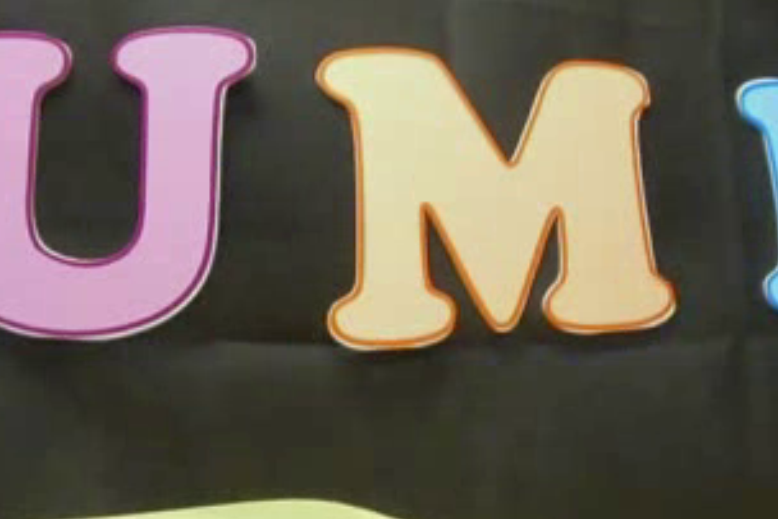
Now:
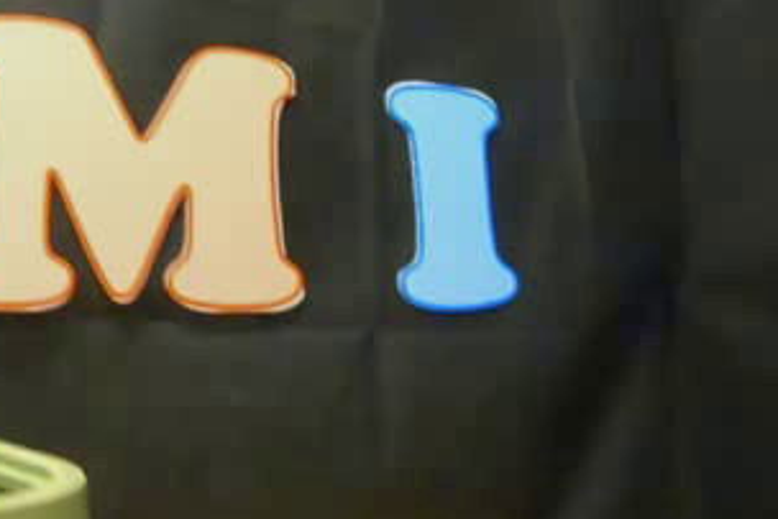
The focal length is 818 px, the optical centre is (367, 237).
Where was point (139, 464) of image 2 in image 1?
[526, 489]
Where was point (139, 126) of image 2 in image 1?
[505, 150]
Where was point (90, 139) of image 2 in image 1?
[459, 168]
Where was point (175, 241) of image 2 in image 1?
[550, 265]
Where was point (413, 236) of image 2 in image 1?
[775, 240]
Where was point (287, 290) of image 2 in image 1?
[660, 305]
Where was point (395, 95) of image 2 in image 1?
[745, 95]
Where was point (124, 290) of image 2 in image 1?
[504, 318]
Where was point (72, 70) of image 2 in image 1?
[432, 98]
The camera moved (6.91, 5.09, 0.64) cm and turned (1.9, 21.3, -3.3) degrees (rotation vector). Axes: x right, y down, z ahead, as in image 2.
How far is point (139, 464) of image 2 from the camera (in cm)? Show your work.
Same point in image 1: (526, 489)
Lens distortion: too large to triangulate
Depth ≈ 70.7 cm
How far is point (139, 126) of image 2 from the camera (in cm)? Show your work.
Same point in image 1: (505, 150)
Lens distortion: too large to triangulate
Depth ≈ 74.1 cm
